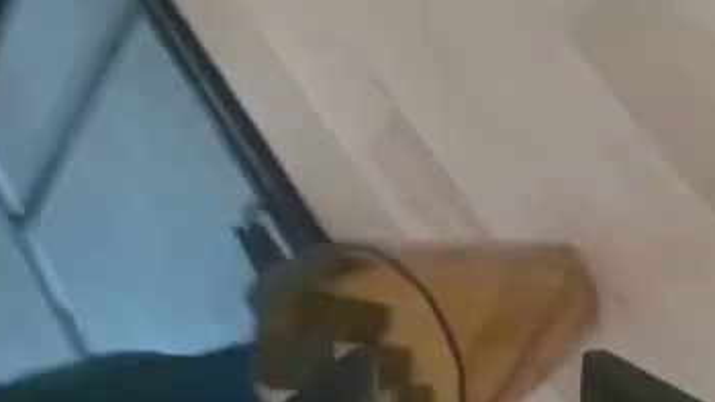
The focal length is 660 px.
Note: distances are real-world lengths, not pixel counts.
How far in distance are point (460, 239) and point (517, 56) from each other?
95mm

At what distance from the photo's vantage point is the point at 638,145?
0.922ft

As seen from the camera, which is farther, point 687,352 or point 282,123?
point 282,123

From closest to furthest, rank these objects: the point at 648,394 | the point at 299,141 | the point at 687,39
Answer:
the point at 648,394, the point at 687,39, the point at 299,141

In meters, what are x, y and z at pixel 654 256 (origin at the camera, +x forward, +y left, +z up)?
(0.278, -0.132, -0.024)

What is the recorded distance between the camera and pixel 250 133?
43.1 centimetres

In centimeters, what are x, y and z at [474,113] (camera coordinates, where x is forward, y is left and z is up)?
(33.1, -6.0, 4.3)

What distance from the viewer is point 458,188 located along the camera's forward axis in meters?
0.34

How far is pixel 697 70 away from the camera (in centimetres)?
26.6

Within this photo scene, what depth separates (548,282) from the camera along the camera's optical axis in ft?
0.86

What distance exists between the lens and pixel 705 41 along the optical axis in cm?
26.3

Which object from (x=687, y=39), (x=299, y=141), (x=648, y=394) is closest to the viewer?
(x=648, y=394)

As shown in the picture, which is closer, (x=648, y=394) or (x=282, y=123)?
(x=648, y=394)

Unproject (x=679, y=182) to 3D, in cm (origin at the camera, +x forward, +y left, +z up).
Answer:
(27.1, -13.8, 0.8)

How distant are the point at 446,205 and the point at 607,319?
10.1cm

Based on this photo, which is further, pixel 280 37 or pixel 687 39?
pixel 280 37

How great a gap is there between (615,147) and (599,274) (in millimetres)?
58

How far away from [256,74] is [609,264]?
245 millimetres

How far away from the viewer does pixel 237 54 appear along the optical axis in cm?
43.4

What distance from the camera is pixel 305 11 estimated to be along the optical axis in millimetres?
398

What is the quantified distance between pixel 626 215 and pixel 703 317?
2.19 inches

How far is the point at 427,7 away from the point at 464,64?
37 mm

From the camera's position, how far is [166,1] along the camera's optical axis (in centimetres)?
47.5
